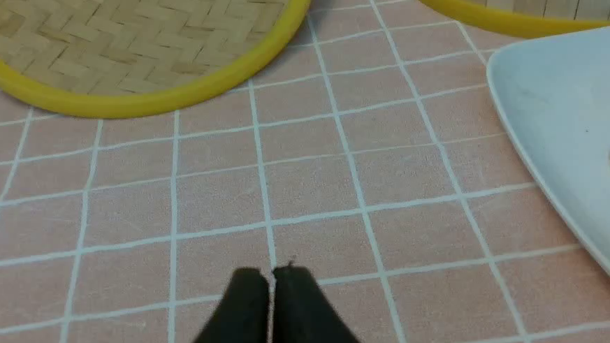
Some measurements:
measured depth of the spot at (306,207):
31.9 centimeters.
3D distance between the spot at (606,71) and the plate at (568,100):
3.4 centimeters.
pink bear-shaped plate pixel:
Pink bear-shaped plate not visible.
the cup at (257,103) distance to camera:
Can't see any cup.
